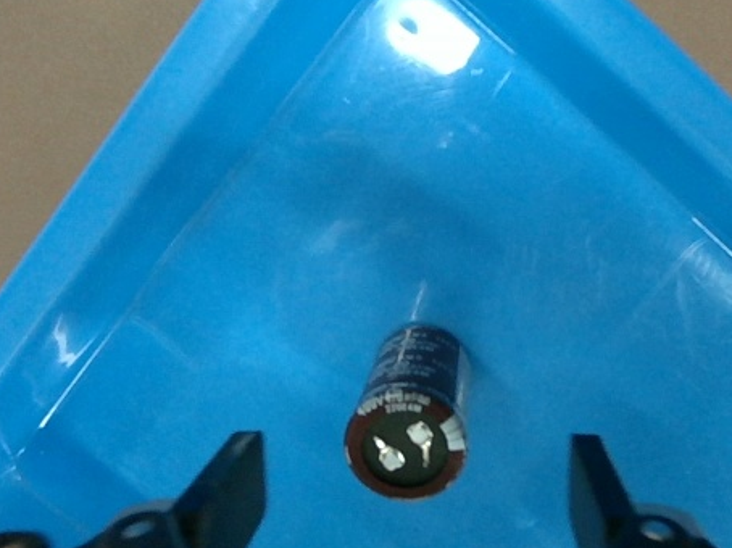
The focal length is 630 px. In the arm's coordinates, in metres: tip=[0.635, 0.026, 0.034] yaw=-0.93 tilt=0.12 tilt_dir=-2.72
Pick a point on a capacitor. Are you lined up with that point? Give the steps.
Capacitor: at (413, 405)
Where the gripper would land: (415, 478)
Gap right in the image: about 0.001 m
Gap up in the image: about 0.024 m
Image right, in the arm's axes = (cos(yaw), sin(yaw)) = (cos(-0.93), sin(-0.93)) = (0.598, -0.802)
Image up, in the arm's axes = (-sin(yaw), cos(yaw)) = (0.802, 0.598)
Move = gap right * image right + gap up * image up = 0.001 * (0.598, -0.802) + 0.024 * (0.802, 0.598) = (0.020, 0.014) m
Goal = tip + move = (0.635, 0.026) + (0.020, 0.014) = (0.655, 0.040) m
Distance to move = sqrt(0.020^2 + 0.014^2) = 0.024 m
Lined up (within 0.02 m)? 0.024 >= 0.02, so no
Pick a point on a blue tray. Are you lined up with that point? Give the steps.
Blue tray: at (174, 171)
Where the gripper would land: (415, 478)
Gap right in the image: about -0.067 m
Gap up in the image: about 0.080 m
Image right, in the arm's axes = (cos(yaw), sin(yaw)) = (cos(-0.93), sin(-0.93)) = (0.598, -0.802)
Image up, in the arm's axes = (-sin(yaw), cos(yaw)) = (0.802, 0.598)
Move = gap right * image right + gap up * image up = -0.067 * (0.598, -0.802) + 0.080 * (0.802, 0.598) = (0.024, 0.102) m
Goal = tip + move = (0.635, 0.026) + (0.024, 0.102) = (0.659, 0.128) m
Distance to move = sqrt(0.024^2 + 0.102^2) = 0.105 m
Lined up (within 0.02 m)? 0.105 >= 0.02, so no
